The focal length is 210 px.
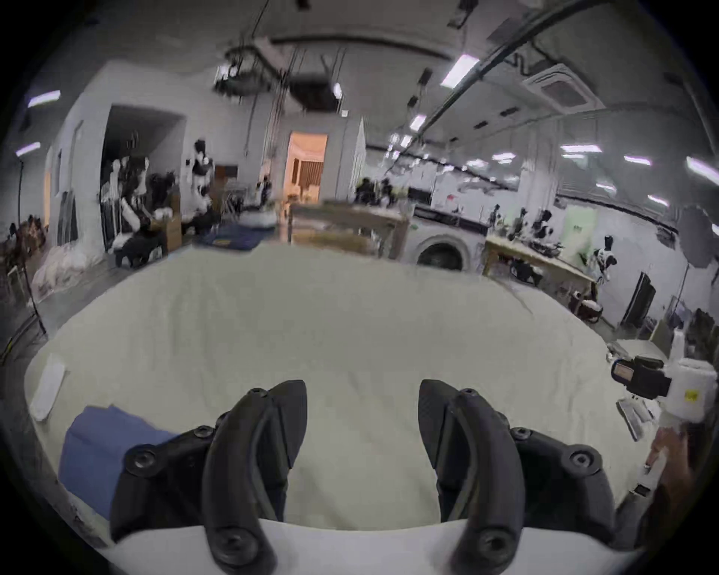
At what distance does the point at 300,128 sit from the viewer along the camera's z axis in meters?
4.867

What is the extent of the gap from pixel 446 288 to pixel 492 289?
299mm

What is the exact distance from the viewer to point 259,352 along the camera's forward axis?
32.9 centimetres

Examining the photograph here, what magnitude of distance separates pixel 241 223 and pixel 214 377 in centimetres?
374.9

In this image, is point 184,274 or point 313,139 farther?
point 313,139

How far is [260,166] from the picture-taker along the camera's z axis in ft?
15.211

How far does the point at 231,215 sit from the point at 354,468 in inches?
176.38

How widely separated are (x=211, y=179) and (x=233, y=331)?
5093 mm

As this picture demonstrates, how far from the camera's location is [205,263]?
23.20 inches

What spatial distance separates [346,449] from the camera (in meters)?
0.214

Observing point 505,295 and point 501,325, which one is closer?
point 501,325

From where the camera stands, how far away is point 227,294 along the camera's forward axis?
460 millimetres

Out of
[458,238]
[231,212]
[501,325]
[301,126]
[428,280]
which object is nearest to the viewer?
[501,325]

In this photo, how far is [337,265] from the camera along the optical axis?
2.646ft

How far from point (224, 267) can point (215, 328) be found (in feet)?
1.048

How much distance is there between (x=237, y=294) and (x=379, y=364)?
0.376 metres

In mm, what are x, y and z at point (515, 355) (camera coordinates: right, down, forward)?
(398, 172, 433)

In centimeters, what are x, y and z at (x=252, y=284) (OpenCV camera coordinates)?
(-29.3, -1.0, 53.4)

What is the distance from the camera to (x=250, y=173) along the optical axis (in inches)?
183.90

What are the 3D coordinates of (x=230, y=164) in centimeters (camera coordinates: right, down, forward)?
(-308.7, -295.9, 393.7)

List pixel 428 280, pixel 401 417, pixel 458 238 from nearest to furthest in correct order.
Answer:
pixel 401 417
pixel 428 280
pixel 458 238

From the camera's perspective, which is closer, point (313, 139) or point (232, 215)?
point (232, 215)

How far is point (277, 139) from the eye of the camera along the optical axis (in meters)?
4.857
